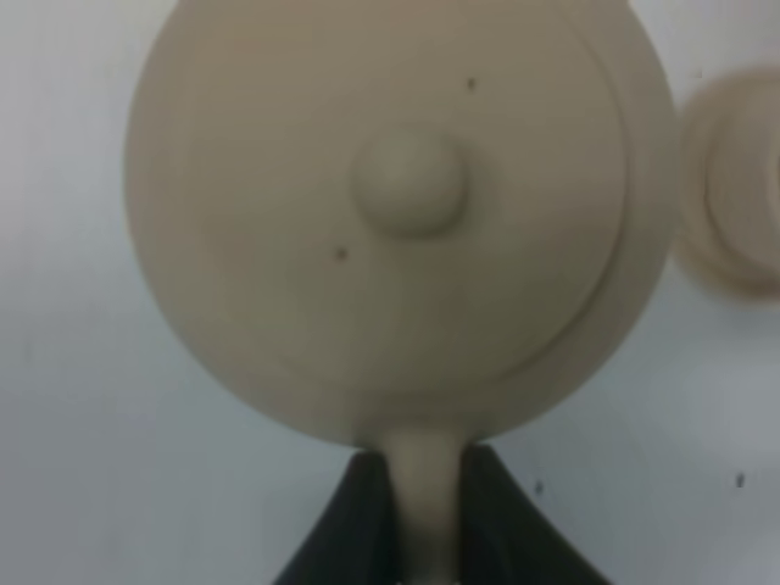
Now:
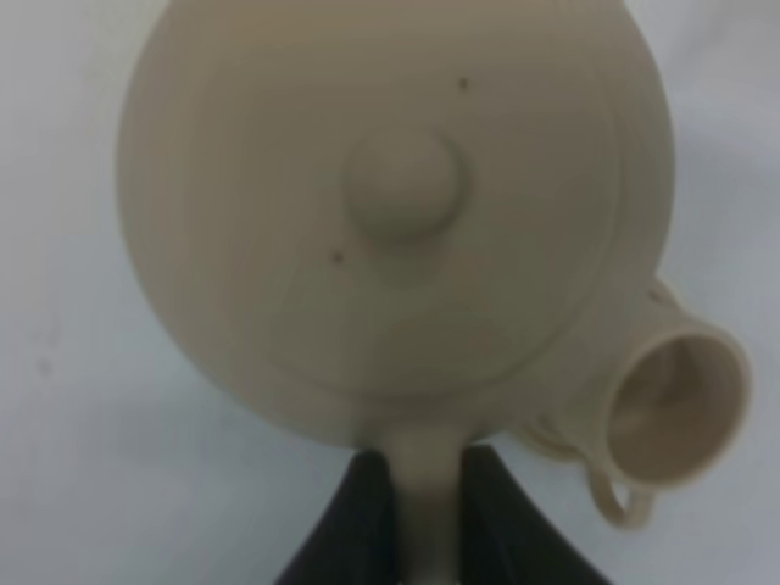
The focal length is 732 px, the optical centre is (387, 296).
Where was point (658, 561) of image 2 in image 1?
out of view
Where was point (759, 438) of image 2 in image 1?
out of view
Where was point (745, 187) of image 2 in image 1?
out of view
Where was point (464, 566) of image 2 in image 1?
on the gripper
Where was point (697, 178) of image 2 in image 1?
out of view
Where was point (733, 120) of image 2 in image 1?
out of view
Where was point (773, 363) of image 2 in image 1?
out of view
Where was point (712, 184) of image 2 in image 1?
out of view
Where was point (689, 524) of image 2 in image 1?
out of view
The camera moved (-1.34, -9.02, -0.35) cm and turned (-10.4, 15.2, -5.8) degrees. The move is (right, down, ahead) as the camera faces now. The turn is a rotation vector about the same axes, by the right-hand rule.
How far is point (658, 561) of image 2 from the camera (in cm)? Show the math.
Same point in image 1: out of view, so can't triangulate
Estimated depth ≈ 29.6 cm
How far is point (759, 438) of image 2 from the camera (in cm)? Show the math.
Same point in image 1: out of view, so can't triangulate
Estimated depth ≈ 29.8 cm
